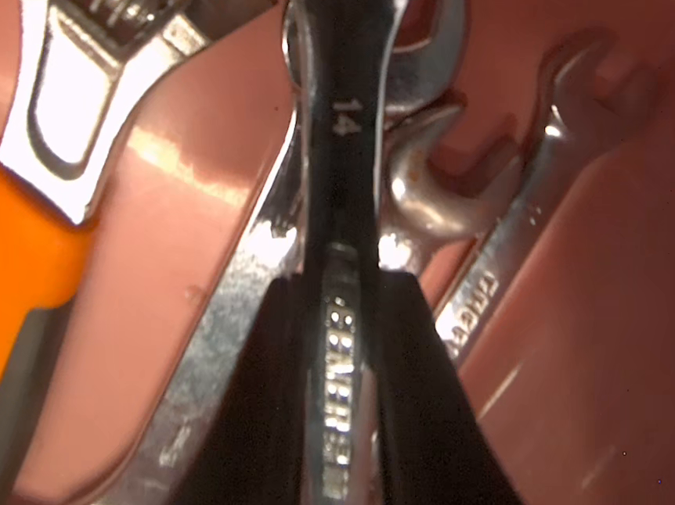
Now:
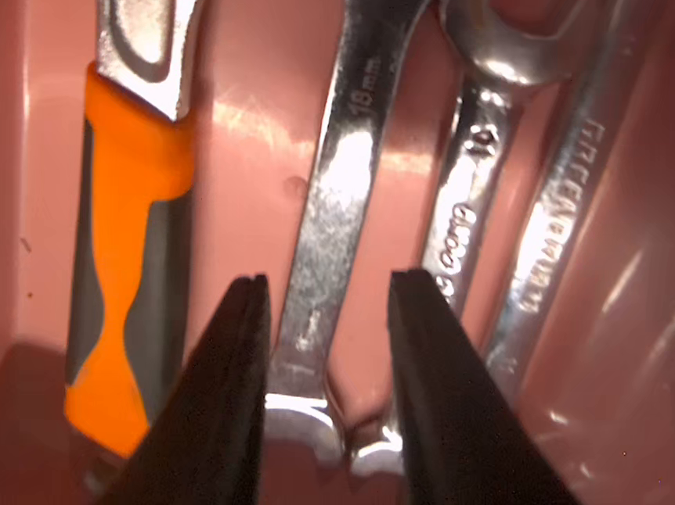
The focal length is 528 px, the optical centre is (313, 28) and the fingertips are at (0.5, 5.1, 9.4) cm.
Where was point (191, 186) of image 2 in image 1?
[77, 290]
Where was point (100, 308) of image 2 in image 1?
out of view
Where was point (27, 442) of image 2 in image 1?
out of view
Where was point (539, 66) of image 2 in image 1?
[455, 222]
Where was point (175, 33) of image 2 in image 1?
[102, 134]
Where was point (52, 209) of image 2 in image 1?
out of view
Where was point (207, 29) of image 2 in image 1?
[132, 123]
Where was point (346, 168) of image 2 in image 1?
[252, 288]
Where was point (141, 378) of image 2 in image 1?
out of view
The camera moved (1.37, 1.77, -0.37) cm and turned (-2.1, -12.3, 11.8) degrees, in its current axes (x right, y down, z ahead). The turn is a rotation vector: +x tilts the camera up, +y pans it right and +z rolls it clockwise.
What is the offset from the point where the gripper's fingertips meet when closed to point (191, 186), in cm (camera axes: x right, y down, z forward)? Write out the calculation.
Match in image 1: (77, 290)
Lens distortion: small
Corrected for the turn = (77, 290) rotated by (2.1, 12.3, -11.8) degrees = (256, 280)
Shift in y = 280 - 186 = 94 px
Pixels from centre = 280 - 28 = 252 px
Depth = (focal length · move down - pixels from centre · move ahead) / shift = (528 · 1.77 - 252 · (-0.37)) / 94 = (934.56 - (-93.24)) / 94 = 1027.8 / 94 = 10.9 cm
Right of the camera ≈ -2.6 cm
Down from the camera ≈ 3.1 cm
Offset = (right, down, depth) - fingertips = (-2.6, 3.1, 10.9) - (0.5, 5.1, 9.4) = (-3.1, -2.0, 1.5) cm
Would closing now pinch that exact spot? no
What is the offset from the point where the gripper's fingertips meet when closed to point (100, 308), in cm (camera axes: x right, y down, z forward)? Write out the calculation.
Match in image 1: out of view, so can't triangulate
Estimated depth ≈ 11.5 cm
Right of the camera ≈ -4.7 cm
Down from the camera ≈ 5.7 cm
Offset = (right, down, depth) - fingertips = (-4.7, 5.7, 11.5) - (0.5, 5.1, 9.4) = (-5.2, 0.6, 2.1) cm
Would closing now pinch that exact spot? no
